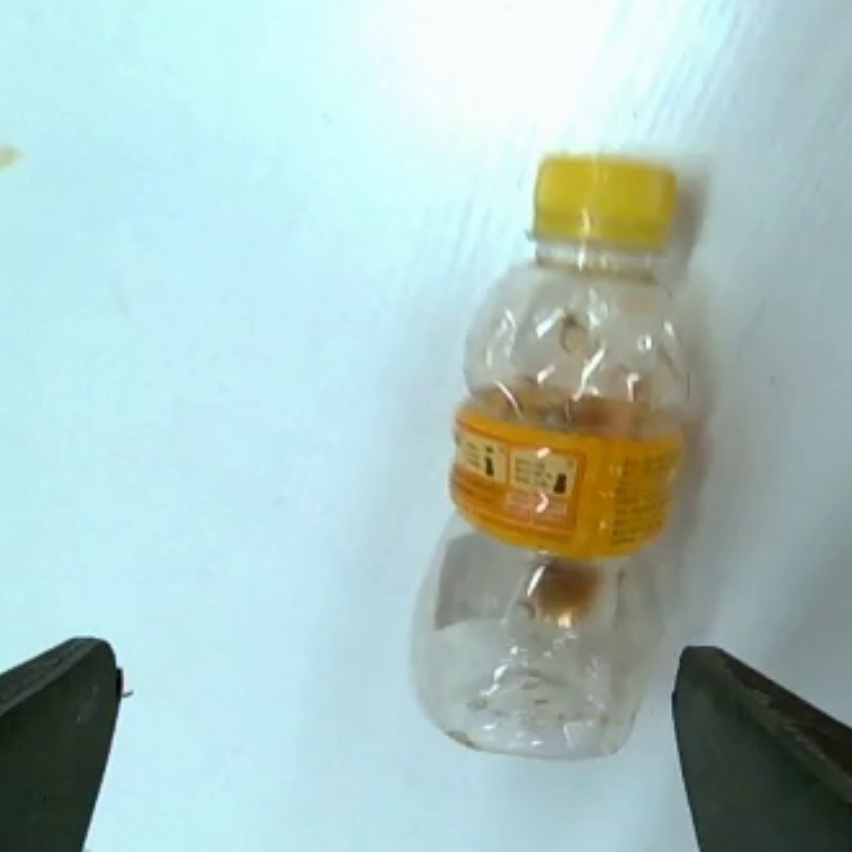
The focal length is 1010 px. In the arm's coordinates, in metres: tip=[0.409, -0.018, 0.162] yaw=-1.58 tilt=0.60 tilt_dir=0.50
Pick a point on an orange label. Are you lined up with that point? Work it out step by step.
Orange label: pixel (575, 495)
Going straight down, the gripper lands at: (534, 490)
Error right in the image ≈ 0.010 m
Error up in the image ≈ 0.000 m
Image right, in the arm's axes = (cos(yaw), sin(yaw)) = (cos(-1.58), sin(-1.58)) = (-0.009, -1.000)
Image up, in the arm's axes = (-sin(yaw), cos(yaw)) = (1.000, -0.009)
Move = error right · image right + error up · image up = 0.010 · (-0.009, -1.000) + 0.000 · (1.000, -0.009) = (0.000, -0.010) m
Target = tip + move = (0.409, -0.018) + (0.000, -0.010) = (0.409, -0.028) m
Length of the move = √(0.000² + (-0.010)²) = 0.010 m
Lined up (within 0.02 m)? 0.010 < 0.02, so yes
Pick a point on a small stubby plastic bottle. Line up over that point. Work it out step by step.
Small stubby plastic bottle: pixel (539, 621)
Going straight down, the gripper lands at: (534, 490)
Error right in the image ≈ -0.001 m
Error up in the image ≈ -0.040 m
Image right, in the arm's axes = (cos(yaw), sin(yaw)) = (cos(-1.58), sin(-1.58)) = (-0.009, -1.000)
Image up, in the arm's axes = (-sin(yaw), cos(yaw)) = (1.000, -0.009)
Move = error right · image right + error up · image up = -0.001 · (-0.009, -1.000) + (-0.040) · (1.000, -0.009) = (-0.040, 0.001) m
Target = tip + move = (0.409, -0.018) + (-0.040, 0.001) = (0.369, -0.017) m
Length of the move = √((-0.040)² + 0.001²) = 0.040 m
Lined up to begin with (within 0.02 m)? 0.040 ≥ 0.02, so no
